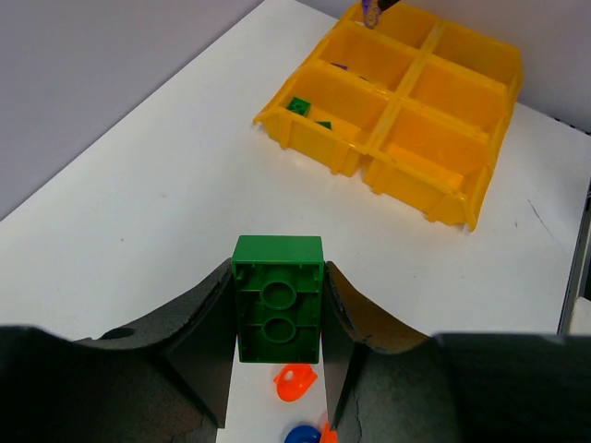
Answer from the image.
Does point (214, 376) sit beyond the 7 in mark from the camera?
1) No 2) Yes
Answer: 1
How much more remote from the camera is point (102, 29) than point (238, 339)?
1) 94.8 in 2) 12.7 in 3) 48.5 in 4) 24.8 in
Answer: 2
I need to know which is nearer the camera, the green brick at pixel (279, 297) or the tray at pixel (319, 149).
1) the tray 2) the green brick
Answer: 2
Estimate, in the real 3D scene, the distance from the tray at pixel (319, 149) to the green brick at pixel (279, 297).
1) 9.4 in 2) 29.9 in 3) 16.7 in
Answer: 3
